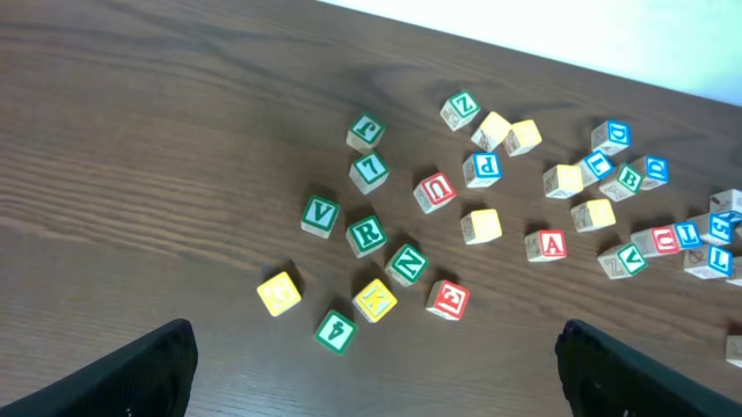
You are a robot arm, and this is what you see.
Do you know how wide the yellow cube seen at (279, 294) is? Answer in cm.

Just about 2.9 cm.

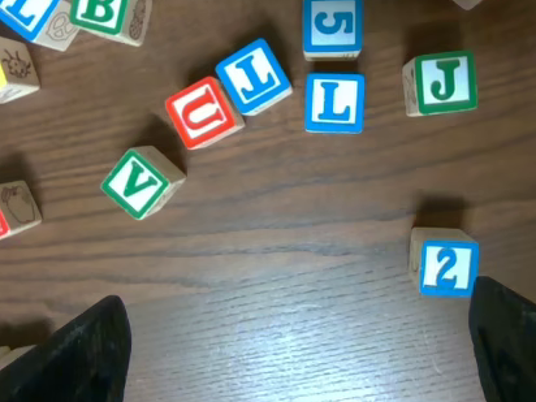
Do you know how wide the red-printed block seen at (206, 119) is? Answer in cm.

Just about 3.2 cm.

